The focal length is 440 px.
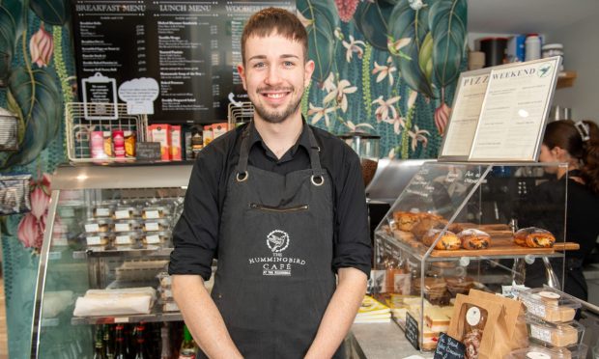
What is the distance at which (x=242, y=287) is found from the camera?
1.42 meters

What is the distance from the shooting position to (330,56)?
328 cm

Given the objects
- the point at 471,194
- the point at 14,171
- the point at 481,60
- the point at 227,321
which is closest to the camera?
the point at 227,321

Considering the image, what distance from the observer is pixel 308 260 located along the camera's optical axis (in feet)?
4.69

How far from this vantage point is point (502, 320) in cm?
151

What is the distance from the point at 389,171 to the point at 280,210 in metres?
2.10

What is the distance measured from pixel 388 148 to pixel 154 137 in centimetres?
171

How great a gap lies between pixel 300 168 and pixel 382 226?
98 centimetres

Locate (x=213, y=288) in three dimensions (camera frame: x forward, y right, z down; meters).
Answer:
(1.49, -0.29, 0.37)

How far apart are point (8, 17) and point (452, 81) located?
125 inches

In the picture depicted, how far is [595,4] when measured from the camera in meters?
3.58

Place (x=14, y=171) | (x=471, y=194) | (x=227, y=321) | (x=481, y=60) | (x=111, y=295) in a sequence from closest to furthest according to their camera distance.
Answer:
(x=227, y=321)
(x=471, y=194)
(x=111, y=295)
(x=14, y=171)
(x=481, y=60)

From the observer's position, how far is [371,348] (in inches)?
69.3

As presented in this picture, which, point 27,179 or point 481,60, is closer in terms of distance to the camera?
point 27,179

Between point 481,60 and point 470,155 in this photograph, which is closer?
point 470,155

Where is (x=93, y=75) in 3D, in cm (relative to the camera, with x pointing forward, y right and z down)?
(300, -139, -70)

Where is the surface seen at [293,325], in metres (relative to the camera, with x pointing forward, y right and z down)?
(1.43, -0.02, 0.47)

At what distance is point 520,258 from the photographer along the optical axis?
73.6 inches

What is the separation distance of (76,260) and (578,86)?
4.21m

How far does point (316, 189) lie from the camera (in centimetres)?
146

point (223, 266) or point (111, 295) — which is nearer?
point (223, 266)

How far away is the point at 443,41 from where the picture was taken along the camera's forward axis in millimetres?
3354

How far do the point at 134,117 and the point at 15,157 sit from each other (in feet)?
2.76
